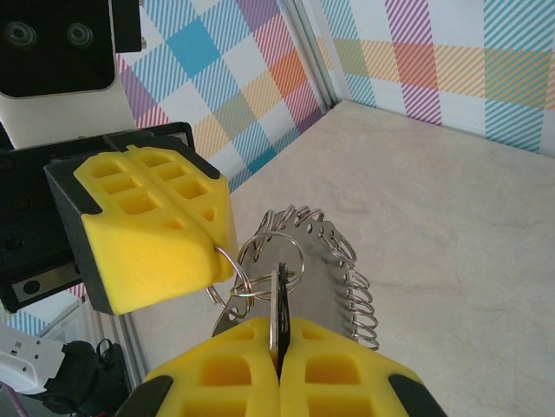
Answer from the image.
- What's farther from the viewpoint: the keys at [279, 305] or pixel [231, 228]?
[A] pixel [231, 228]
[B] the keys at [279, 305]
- A
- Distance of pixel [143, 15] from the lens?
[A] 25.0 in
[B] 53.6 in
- A
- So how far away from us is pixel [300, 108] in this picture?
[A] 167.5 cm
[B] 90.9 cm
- B
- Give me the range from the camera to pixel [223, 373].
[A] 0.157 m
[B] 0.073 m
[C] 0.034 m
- B
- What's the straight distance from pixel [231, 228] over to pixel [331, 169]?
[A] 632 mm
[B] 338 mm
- A
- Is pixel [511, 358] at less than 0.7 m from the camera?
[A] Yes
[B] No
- A
